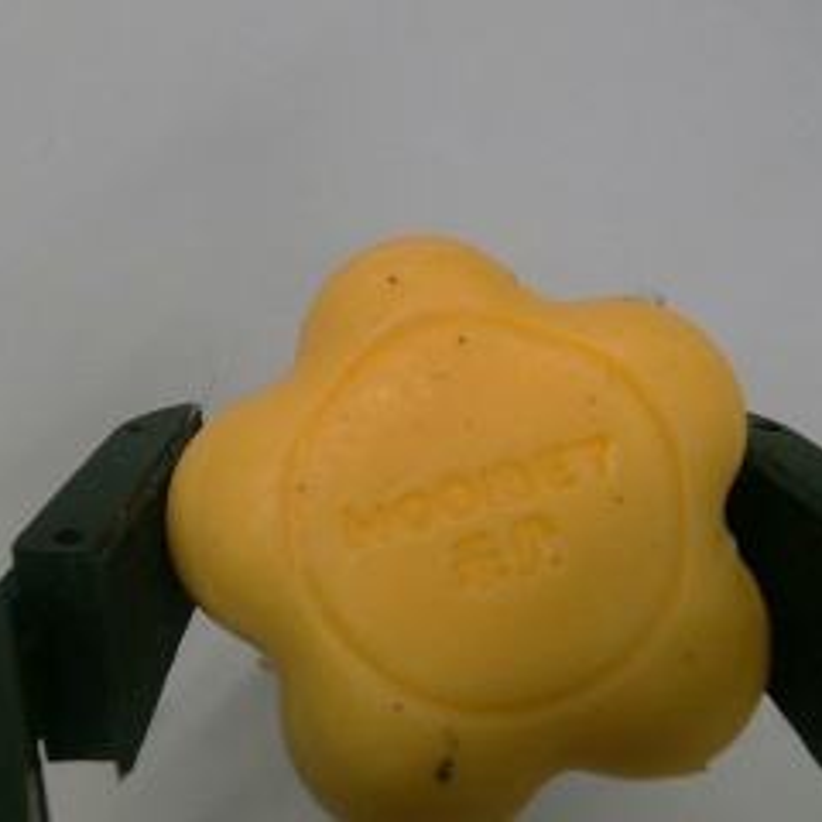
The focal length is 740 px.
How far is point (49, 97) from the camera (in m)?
0.207
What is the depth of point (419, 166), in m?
0.195
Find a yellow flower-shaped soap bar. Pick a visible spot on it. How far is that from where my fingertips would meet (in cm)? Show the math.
Where the fingertips would meet: at (430, 453), depth ≈ 11.2 cm
Yellow flower-shaped soap bar: at (450, 539), depth ≈ 6.7 cm
Ahead = object depth − fingertip depth = 6.7 − 11.2 = -4.5 cm
Right of the fingertips ≈ -0.3 cm
Down from the fingertips ≈ 0.5 cm
Total distance = √(ahead² + right² + down²) = √((-4.5)² + (-0.3)² + 0.5²) = 4.5 cm
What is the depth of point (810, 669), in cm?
7.2
